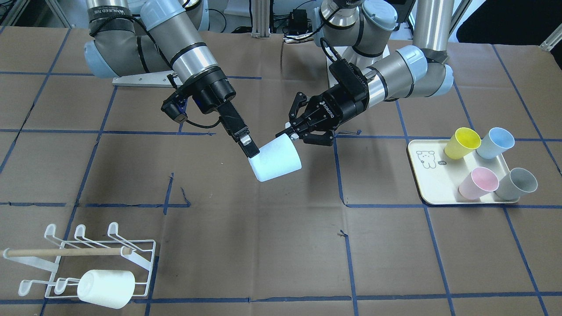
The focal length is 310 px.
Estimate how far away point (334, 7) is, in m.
0.861
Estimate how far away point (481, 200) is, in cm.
88.7
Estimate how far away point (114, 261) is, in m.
0.765
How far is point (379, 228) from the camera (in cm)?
83.6
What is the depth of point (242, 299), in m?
0.732
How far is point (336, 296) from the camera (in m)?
0.745
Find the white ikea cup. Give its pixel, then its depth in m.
(113, 289), 0.607 m
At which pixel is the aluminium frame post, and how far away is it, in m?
(261, 8), 1.091 m
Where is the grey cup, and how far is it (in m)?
(520, 181), 0.880 m
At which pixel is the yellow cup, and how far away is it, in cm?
(464, 140), 94.4 cm
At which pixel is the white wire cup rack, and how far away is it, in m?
(66, 263), 0.749 m
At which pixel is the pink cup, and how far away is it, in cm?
(481, 181), 88.1 cm
